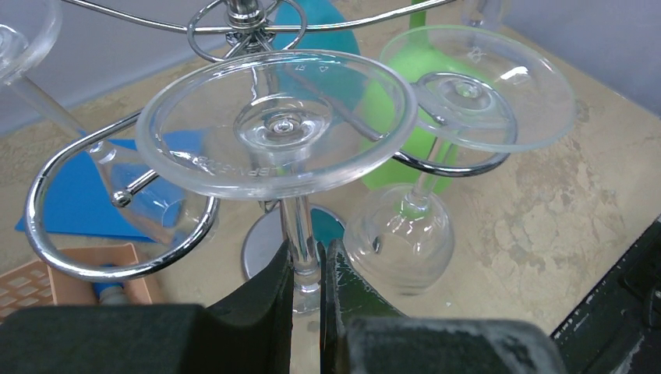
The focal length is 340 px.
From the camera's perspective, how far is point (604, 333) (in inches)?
15.22

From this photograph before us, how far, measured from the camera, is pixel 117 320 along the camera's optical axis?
0.108 ft

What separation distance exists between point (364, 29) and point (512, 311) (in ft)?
1.892

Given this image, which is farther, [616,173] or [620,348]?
[616,173]

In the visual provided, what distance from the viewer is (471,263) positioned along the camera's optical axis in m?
0.433

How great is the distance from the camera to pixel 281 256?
0.121 metres

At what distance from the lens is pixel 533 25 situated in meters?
0.716

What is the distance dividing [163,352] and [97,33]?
679mm

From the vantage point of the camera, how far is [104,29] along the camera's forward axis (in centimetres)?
53.8

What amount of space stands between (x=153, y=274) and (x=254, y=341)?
424 mm

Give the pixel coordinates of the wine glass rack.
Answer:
(118, 269)

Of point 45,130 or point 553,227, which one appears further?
point 45,130

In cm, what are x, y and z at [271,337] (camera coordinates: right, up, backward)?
(-1.3, -3.0, -6.8)

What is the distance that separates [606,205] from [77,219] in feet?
2.432

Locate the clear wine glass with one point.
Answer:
(277,125)

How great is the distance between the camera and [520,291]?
0.416 m

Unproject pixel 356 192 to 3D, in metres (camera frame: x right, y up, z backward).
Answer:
(0.030, -0.003, -0.484)

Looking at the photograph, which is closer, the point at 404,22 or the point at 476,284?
the point at 476,284

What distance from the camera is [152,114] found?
86 mm
